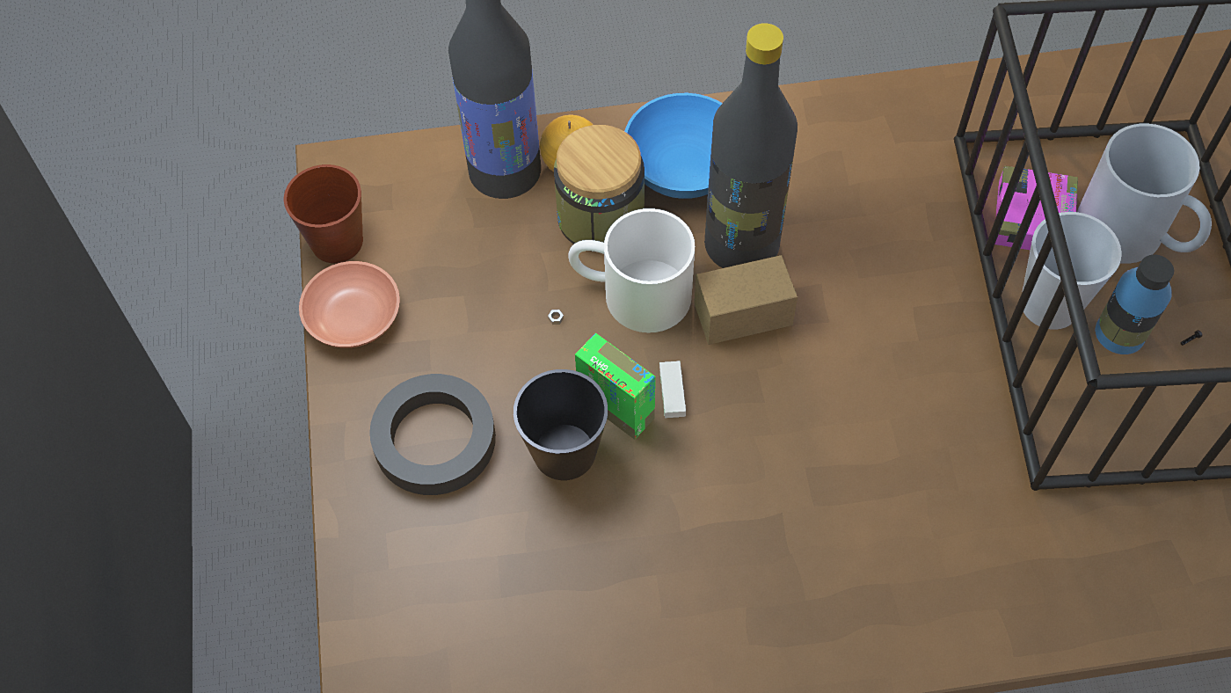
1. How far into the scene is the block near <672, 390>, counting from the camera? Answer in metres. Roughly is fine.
1.4
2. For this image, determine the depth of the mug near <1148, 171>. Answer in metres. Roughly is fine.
1.4
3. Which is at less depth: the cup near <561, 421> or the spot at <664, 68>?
cup near <561, 421>
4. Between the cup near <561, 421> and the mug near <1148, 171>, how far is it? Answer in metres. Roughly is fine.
0.6
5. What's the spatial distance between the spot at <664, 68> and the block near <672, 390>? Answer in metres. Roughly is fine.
1.1
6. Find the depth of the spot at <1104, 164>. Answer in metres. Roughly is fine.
1.4
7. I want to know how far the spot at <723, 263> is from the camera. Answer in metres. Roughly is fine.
1.4
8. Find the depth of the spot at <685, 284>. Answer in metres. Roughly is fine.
1.4
